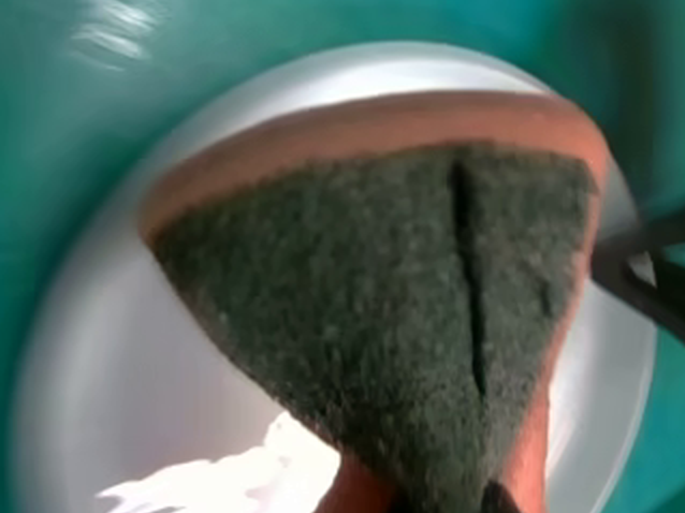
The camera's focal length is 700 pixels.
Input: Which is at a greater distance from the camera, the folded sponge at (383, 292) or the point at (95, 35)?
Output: The point at (95, 35).
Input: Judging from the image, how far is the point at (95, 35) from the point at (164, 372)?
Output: Approx. 8.2 centimetres.
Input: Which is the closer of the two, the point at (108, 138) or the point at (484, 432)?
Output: The point at (484, 432).
